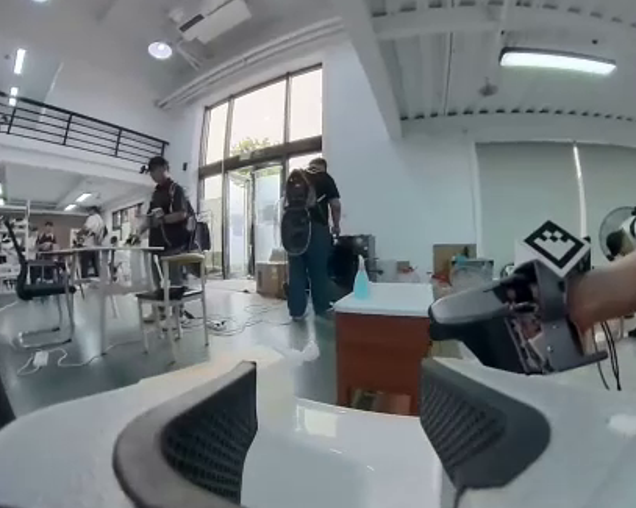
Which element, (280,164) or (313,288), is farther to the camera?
(280,164)

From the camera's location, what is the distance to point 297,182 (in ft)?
7.872

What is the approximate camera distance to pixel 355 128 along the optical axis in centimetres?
359.3

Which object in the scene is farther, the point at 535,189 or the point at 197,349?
the point at 535,189

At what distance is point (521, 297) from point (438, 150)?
3.682 meters

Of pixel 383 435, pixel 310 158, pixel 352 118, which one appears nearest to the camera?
pixel 383 435

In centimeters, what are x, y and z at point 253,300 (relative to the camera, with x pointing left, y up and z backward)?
(89.1, -65.0, -322.3)

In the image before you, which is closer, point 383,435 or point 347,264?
point 383,435

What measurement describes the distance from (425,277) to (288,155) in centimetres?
340.5

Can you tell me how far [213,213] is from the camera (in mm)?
5315

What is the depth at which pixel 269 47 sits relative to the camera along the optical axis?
12.620ft

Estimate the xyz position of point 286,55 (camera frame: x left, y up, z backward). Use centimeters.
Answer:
(75.3, 417.7, -408.7)

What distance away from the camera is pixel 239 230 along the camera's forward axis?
5.182m

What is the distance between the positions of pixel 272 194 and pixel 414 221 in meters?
2.834

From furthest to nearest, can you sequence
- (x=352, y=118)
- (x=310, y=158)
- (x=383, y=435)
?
(x=310, y=158), (x=352, y=118), (x=383, y=435)

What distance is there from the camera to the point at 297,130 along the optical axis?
444.2 centimetres

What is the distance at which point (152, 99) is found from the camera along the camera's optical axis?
502.4cm

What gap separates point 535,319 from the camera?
174 mm

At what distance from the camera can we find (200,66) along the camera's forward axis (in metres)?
4.578

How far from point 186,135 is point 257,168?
8.338 feet

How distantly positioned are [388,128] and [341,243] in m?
1.788

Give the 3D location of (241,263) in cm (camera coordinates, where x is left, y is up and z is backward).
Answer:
(170.3, -21.2, -517.7)

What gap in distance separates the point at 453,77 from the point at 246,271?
5.014m
